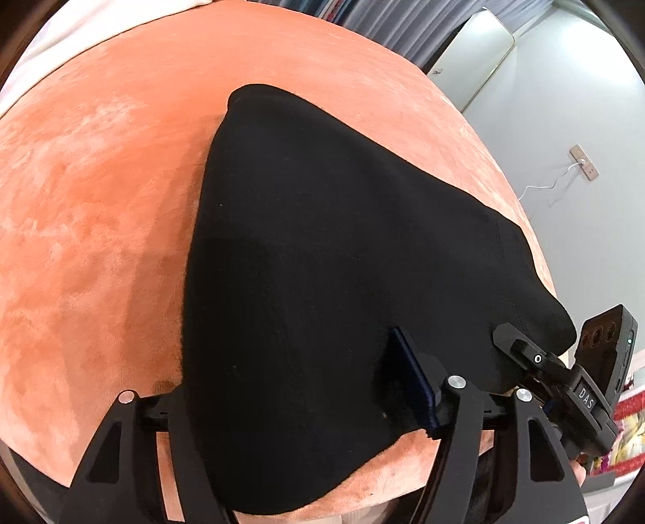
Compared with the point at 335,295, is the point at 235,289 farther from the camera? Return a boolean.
False
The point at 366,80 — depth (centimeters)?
About 40.9 cm
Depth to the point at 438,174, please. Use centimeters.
About 31.3 cm
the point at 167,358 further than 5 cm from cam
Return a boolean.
True
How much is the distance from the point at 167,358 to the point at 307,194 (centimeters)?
About 11.0 cm
